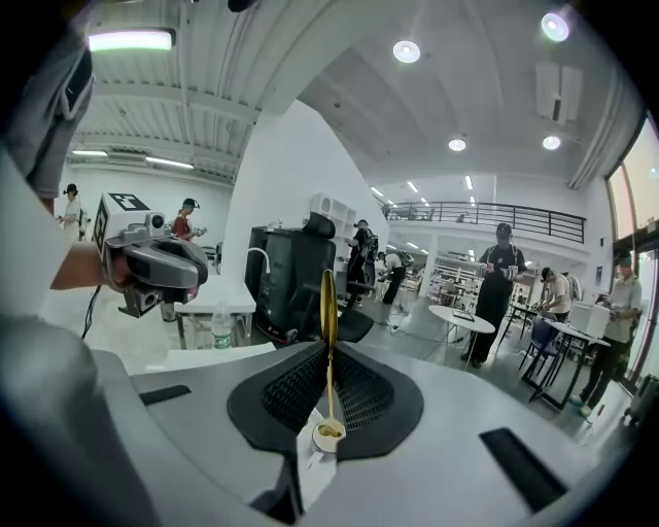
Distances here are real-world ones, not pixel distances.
Prompt: What is the Euclidean distance between pixel x=417, y=322 and pixel x=343, y=212?
Response: 251 cm

Prompt: What's the range from the camera to the black office chair at x=300, y=278?
Response: 105 cm

Prompt: Now determine: pixel x=233, y=292 or pixel x=251, y=276, which is farther from the camera?
Response: pixel x=251, y=276

Prompt: Pick the nearer of pixel x=426, y=157 and pixel x=417, y=322.
Response: pixel x=417, y=322

Prompt: How far from the camera would you say pixel x=343, y=212 is?
Response: 296 cm

Prompt: Find the depth of pixel x=353, y=127.
Response: 440 cm

Prompt: What is the Euclidean distance between the black office chair at x=300, y=278 and pixel x=251, y=276?
Response: 92 cm

